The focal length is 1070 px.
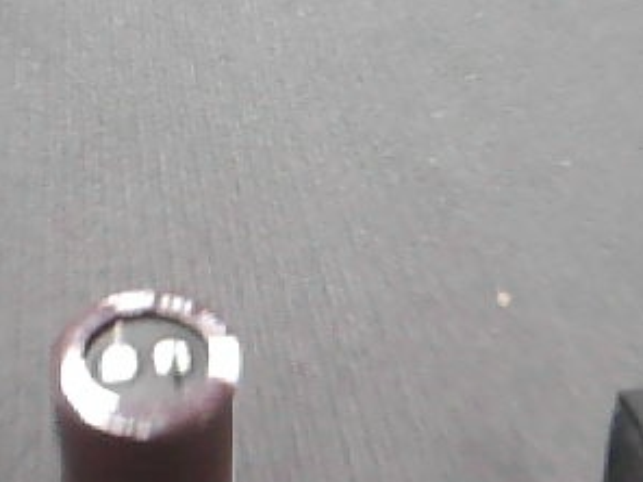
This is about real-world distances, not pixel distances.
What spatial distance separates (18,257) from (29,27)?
0.098m

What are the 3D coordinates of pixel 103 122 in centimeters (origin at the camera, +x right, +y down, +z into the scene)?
(-5.5, -3.0, 26.8)

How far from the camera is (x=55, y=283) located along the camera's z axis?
0.223 m

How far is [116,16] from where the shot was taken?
12.15 inches

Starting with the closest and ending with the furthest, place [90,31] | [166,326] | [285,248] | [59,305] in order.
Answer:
[166,326] → [59,305] → [285,248] → [90,31]

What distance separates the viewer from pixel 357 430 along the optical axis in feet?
0.673

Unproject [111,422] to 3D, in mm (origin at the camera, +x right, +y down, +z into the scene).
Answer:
(-29, 25, 148)

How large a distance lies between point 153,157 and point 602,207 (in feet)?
0.361

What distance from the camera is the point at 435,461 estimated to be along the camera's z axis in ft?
0.665

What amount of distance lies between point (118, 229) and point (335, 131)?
2.69 inches

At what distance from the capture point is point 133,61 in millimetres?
291

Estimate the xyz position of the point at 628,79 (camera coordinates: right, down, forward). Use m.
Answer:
(0.088, -0.047, 0.316)

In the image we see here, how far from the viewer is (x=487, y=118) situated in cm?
29.1

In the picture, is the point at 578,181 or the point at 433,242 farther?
the point at 578,181

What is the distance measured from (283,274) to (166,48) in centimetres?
9.6

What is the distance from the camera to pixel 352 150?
27.2cm

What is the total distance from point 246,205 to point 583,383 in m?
0.083

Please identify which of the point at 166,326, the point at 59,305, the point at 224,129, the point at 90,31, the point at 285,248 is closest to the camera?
the point at 166,326

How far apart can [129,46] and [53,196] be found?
0.070m

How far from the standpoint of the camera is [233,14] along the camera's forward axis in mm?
318

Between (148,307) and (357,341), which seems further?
(357,341)

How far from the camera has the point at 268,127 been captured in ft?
0.904
